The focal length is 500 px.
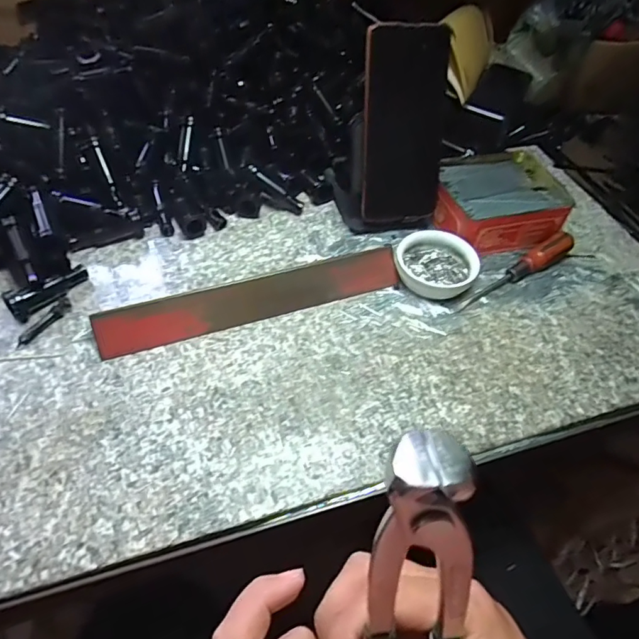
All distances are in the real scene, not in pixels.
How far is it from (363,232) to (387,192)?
46 millimetres

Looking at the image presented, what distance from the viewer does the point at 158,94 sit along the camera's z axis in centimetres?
54.1

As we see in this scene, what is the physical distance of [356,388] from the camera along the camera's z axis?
0.388 m

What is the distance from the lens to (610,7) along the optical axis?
659mm

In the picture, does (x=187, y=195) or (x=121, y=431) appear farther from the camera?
(x=187, y=195)

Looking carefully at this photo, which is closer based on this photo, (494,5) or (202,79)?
(202,79)

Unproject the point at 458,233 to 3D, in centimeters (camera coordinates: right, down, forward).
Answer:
(13.3, -8.2, 47.8)

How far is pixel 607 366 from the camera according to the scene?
16.64 inches

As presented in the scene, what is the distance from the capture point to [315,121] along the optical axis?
1.846ft

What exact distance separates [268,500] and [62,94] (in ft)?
1.412

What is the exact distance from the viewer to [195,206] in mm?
500

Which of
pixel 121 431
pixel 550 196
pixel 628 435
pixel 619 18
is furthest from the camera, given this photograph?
pixel 628 435

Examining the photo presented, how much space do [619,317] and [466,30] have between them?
16.04 inches

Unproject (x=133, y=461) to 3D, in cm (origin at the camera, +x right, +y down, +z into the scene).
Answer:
(-12.6, 9.6, 33.8)

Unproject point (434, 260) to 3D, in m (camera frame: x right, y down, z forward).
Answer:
(0.109, -0.057, 0.475)

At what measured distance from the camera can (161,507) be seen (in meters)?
0.319

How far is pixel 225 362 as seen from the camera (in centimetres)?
39.5

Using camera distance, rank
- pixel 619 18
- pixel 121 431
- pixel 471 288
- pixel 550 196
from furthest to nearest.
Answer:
1. pixel 619 18
2. pixel 550 196
3. pixel 471 288
4. pixel 121 431

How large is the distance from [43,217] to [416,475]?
0.412m

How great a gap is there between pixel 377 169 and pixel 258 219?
129mm

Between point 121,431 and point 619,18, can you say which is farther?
point 619,18

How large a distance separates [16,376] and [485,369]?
0.366 m

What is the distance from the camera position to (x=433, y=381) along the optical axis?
1.307 ft
